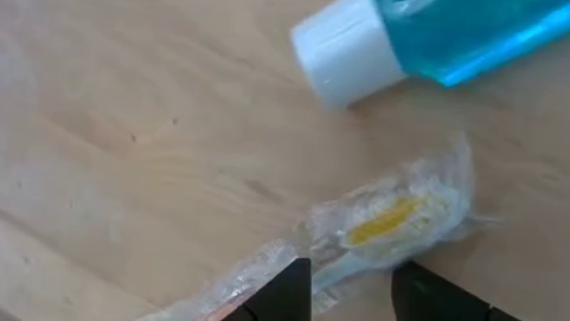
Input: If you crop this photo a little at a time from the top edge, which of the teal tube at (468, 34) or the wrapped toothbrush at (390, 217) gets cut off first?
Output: the teal tube
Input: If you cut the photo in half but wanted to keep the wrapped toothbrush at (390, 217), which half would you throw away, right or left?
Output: left
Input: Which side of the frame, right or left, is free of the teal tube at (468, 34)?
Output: left
